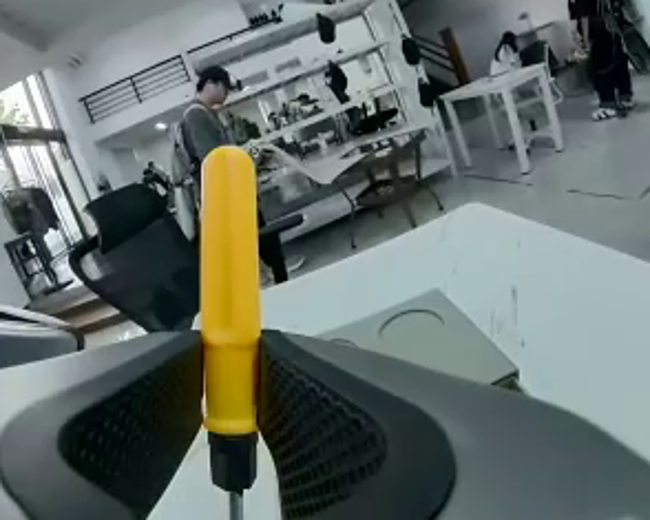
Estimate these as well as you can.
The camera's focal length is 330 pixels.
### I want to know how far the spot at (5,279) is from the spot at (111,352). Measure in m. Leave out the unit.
4.64

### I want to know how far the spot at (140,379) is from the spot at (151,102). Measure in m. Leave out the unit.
4.79

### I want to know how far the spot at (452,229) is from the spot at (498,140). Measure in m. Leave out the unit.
3.18

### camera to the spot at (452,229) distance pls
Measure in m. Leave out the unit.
0.73

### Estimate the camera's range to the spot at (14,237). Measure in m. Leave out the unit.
3.26

